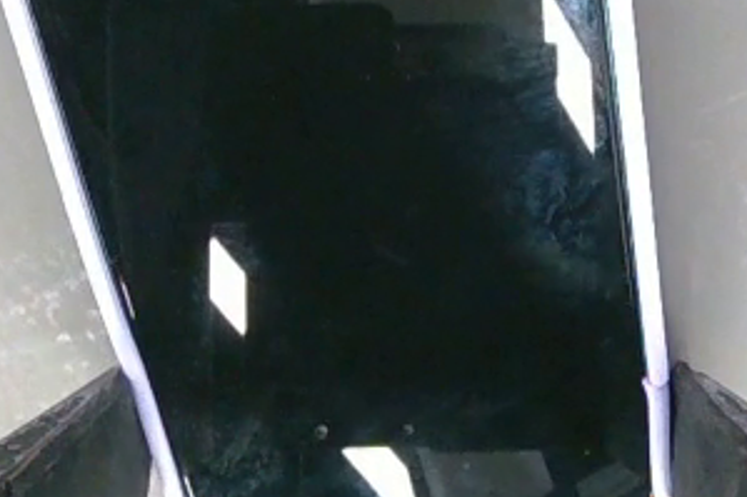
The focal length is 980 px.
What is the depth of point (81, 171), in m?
0.128
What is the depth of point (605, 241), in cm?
13.1
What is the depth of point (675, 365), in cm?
14.7
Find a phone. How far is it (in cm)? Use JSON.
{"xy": [321, 18], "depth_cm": 12.0}
